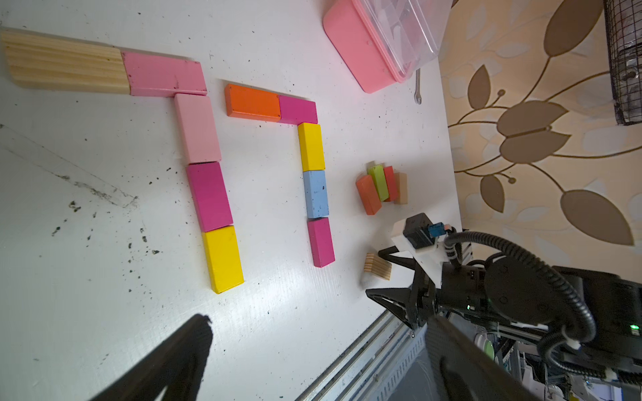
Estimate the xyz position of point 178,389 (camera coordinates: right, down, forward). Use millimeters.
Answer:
(-49, 62, 78)

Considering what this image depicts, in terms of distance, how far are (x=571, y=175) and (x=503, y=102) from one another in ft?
0.76

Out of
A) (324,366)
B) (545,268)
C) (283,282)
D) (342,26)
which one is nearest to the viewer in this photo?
(545,268)

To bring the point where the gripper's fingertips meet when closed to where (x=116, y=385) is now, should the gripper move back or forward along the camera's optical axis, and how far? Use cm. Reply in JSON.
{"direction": "back", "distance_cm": 3.6}

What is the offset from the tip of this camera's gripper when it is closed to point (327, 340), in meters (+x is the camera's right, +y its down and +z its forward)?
(0.012, 0.136, 0.222)

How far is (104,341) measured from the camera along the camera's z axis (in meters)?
0.17

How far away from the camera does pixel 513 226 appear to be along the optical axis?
25.53 inches

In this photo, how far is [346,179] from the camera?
365 millimetres

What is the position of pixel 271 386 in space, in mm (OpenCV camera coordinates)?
(-56, 202, 258)

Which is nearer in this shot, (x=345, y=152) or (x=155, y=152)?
(x=155, y=152)

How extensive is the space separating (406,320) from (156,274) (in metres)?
0.32

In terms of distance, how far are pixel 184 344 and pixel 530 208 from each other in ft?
2.70

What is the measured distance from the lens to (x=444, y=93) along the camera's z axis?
0.70 metres

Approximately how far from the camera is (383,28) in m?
0.32

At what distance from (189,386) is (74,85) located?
0.699 ft

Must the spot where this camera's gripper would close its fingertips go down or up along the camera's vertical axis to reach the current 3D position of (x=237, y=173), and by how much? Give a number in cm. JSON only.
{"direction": "up", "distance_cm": 7.8}

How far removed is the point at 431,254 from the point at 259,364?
242 mm

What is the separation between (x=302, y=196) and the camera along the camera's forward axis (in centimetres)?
30.6

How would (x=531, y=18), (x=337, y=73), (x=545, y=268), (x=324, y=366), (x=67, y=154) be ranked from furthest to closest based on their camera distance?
(x=531, y=18) → (x=337, y=73) → (x=324, y=366) → (x=545, y=268) → (x=67, y=154)

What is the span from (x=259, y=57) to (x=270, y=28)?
0.05 meters

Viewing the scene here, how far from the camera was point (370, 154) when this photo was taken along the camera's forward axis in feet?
1.35

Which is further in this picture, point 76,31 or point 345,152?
point 345,152

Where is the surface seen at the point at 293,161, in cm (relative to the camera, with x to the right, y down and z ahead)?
(-3.5, -4.7, 29.9)

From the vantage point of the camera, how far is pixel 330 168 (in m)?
0.34

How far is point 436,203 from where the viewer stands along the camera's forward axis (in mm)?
583

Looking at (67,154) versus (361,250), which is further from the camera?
(361,250)

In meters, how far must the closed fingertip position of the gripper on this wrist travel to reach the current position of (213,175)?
0.18
